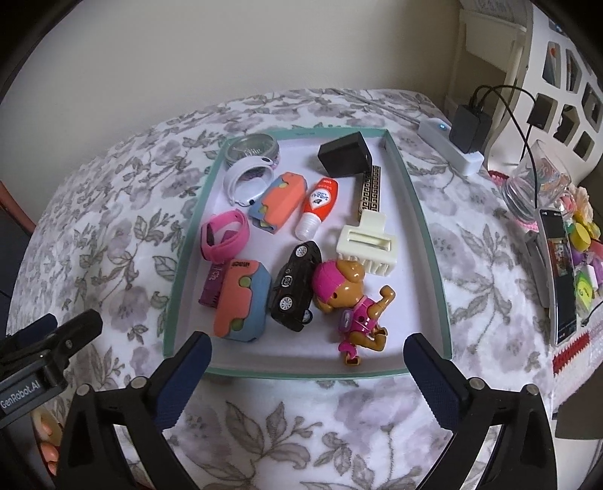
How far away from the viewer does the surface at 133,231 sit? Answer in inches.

Its depth is about 10.5in.

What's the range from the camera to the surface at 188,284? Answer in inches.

Roughly 8.2in from the viewpoint.

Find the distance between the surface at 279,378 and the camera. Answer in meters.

Somewhere near 0.151m.

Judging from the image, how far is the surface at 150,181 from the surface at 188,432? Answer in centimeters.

Straight line: 37.9cm.

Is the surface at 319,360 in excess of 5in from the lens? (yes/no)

yes

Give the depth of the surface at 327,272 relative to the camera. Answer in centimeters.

Close to 17.0cm.

